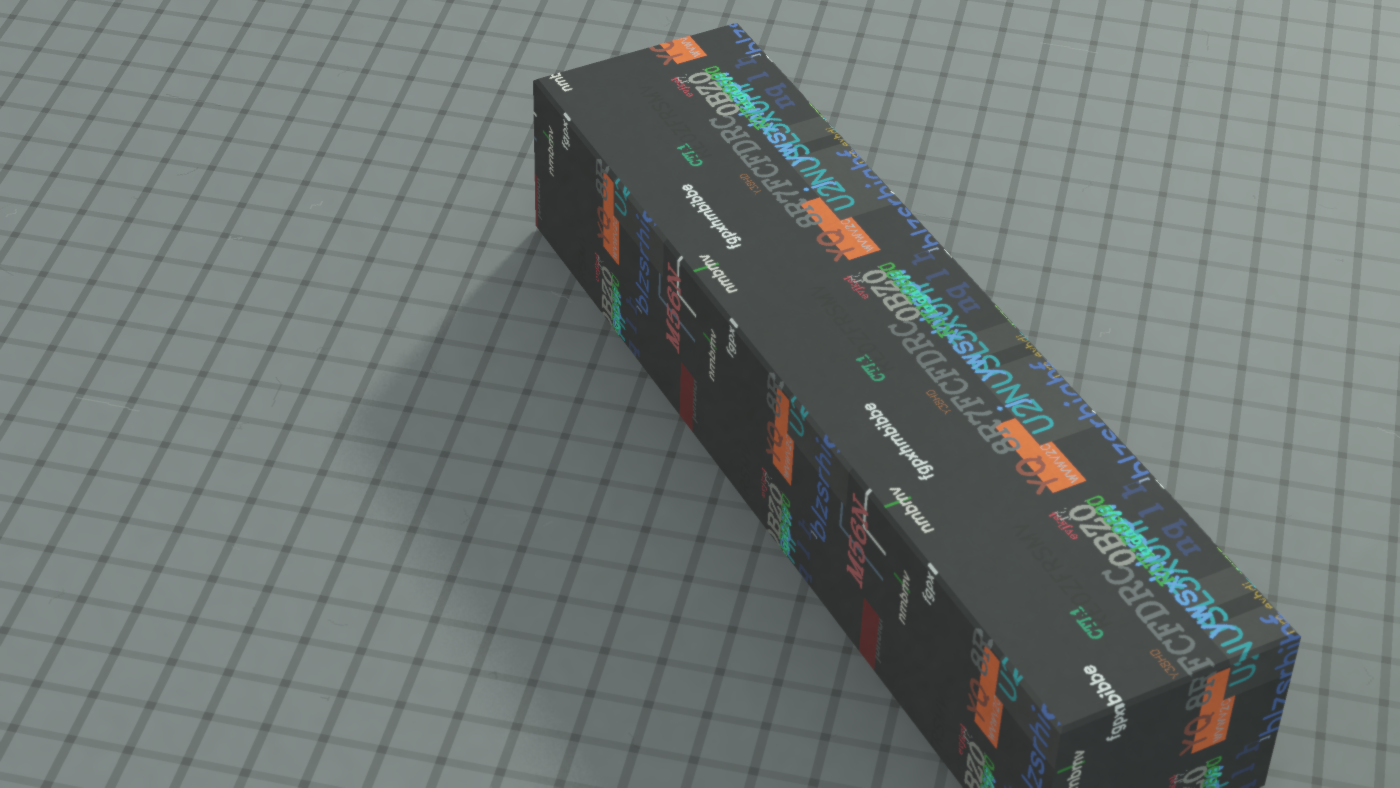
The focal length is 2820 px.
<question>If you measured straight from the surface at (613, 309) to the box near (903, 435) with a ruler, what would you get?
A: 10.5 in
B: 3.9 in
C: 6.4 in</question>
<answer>B</answer>
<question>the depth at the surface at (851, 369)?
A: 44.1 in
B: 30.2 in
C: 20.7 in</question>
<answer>C</answer>
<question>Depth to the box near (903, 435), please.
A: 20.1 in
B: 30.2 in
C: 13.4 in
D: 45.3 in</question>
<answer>A</answer>
